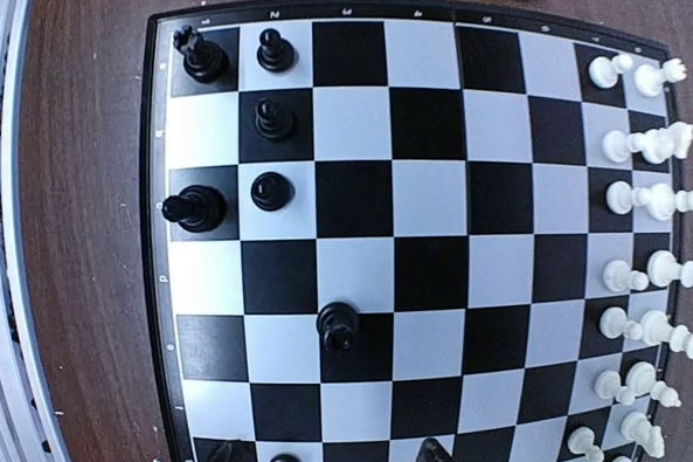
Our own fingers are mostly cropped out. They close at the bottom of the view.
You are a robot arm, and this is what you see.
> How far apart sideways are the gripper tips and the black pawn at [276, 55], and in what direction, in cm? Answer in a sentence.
Laterally, the black pawn at [276, 55] lies away from the gripper tips by 2 centimetres to the left.
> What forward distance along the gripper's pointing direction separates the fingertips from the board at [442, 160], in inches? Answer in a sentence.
The approach-axis offset between the TCP and the board at [442, 160] is 4 inches.
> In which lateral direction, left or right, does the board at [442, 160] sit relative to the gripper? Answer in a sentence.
For alignment with the board at [442, 160], the direction of travel is right.
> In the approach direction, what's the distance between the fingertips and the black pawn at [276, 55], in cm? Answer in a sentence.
Looking down the gripper's axis, the fingertips are behind the black pawn at [276, 55] by 10 centimetres.
